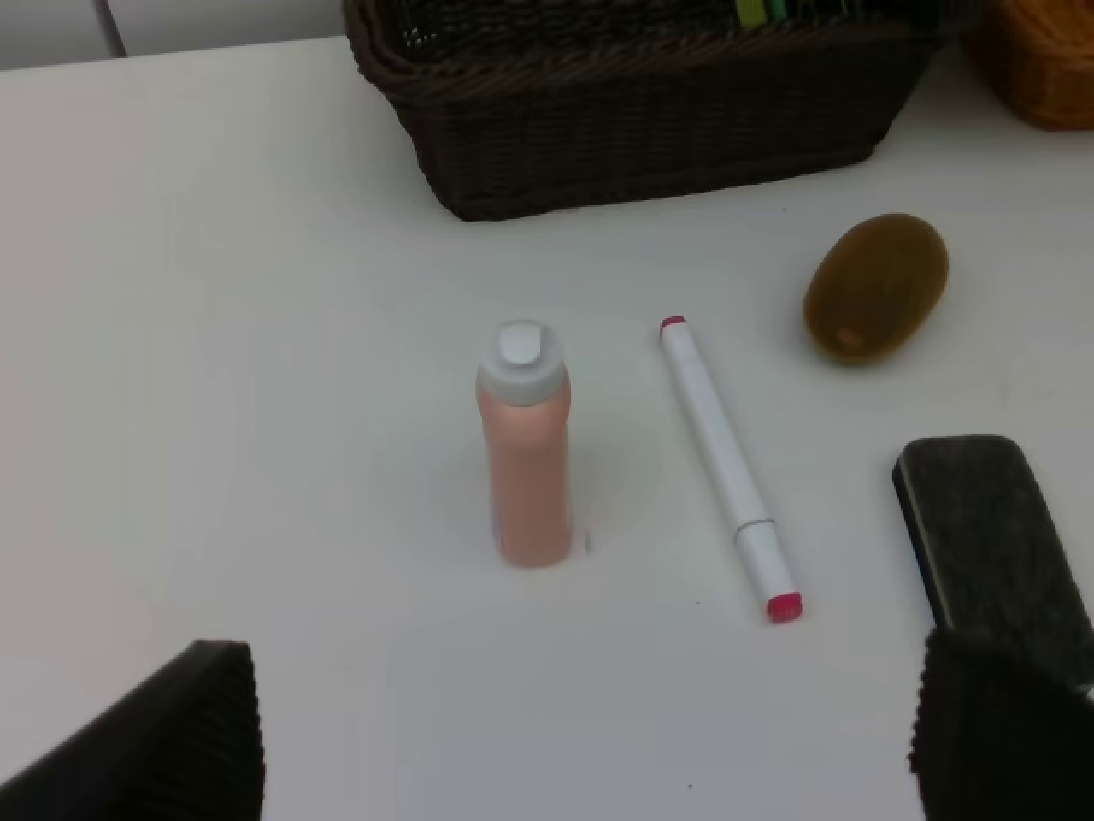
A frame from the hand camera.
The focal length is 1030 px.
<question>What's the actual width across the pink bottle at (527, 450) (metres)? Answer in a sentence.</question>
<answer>The real-world width of the pink bottle at (527, 450) is close to 0.029 metres.</answer>
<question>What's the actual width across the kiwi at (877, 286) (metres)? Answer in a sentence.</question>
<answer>The real-world width of the kiwi at (877, 286) is close to 0.053 metres.</answer>
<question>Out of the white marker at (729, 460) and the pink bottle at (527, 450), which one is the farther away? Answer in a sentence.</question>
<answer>Ranking the white marker at (729, 460) and the pink bottle at (527, 450) by depth, the farther comes out as the white marker.</answer>
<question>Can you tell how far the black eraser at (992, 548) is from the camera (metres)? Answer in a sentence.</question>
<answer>The black eraser at (992, 548) lies at roughly 0.412 metres from the camera.</answer>
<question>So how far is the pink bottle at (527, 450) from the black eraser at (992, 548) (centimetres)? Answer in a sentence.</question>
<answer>The pink bottle at (527, 450) and the black eraser at (992, 548) are 19.2 centimetres apart.</answer>
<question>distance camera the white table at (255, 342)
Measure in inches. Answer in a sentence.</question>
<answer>Seen from the camera, the white table at (255, 342) lies at a depth of 19.9 inches.</answer>
